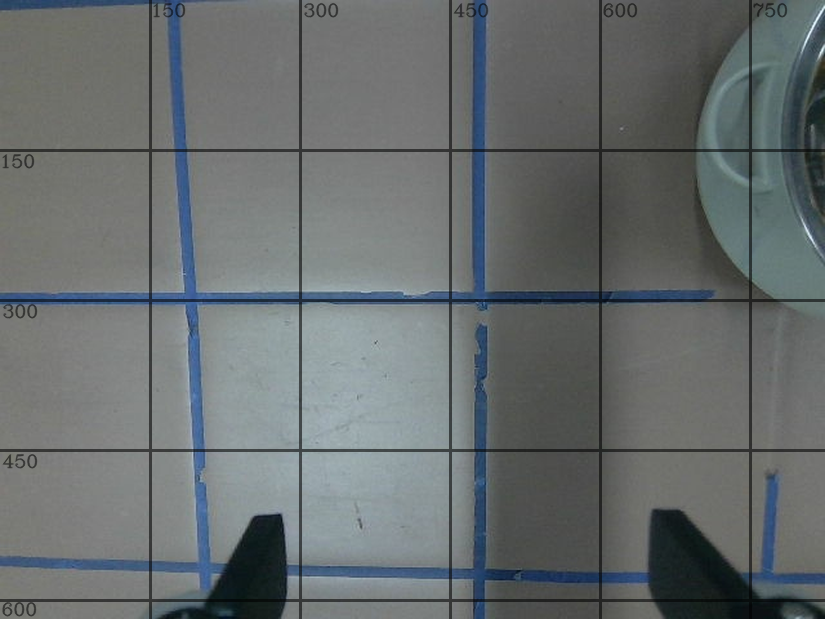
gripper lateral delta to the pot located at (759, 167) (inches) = right: 7.2
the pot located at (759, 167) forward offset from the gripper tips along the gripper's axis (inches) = 7.8
